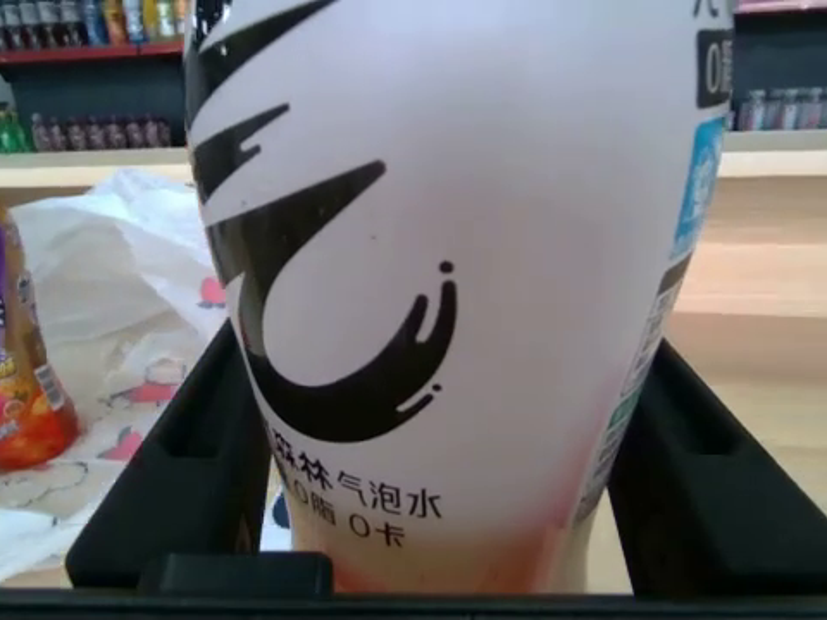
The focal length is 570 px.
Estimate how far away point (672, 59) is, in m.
0.06
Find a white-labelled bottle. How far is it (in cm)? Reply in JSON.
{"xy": [426, 295], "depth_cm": 6.1}
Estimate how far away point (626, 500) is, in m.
0.09
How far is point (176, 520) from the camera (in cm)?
7.0
